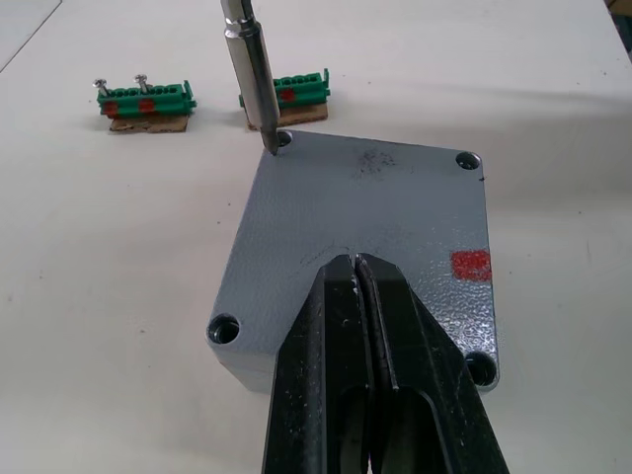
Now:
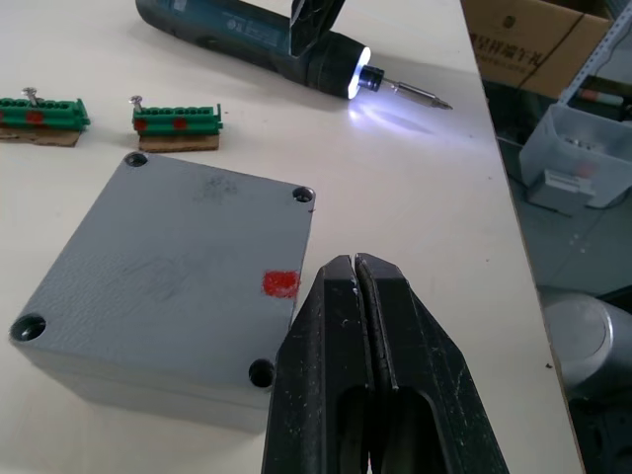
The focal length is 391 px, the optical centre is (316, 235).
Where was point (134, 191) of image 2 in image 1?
[289, 172]
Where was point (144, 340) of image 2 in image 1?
hidden
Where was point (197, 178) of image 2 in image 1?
[349, 152]
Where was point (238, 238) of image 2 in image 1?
[409, 216]
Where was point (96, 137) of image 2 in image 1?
[204, 119]
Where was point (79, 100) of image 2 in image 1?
[186, 82]
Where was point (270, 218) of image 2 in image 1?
[438, 191]
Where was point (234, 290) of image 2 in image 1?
[421, 276]
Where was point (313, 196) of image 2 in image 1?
[479, 161]
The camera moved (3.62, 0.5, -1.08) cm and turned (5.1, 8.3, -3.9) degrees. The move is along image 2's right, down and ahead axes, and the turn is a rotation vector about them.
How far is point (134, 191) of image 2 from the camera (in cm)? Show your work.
Match in image 1: (289, 172)
Lens distortion: small
Without the rotation = (289, 172) rotated by (-5.1, -8.3, 3.9) degrees = (235, 203)
Shift in x = 235 − 134 = 101 px
Pixels from centre = 235 − 316 = -81 px
Depth = (focal length × move right − pixels from centre × move ahead) / shift = (391 × 3.62 − (-81) × (-1.08)) / 101 = (1415.42 − 87.48) / 101 = 1327.94 / 101 = 13.1 cm
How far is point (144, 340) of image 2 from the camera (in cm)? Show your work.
Match in image 1: hidden, so can't triangulate
Depth by eye ≈ 10.3 cm
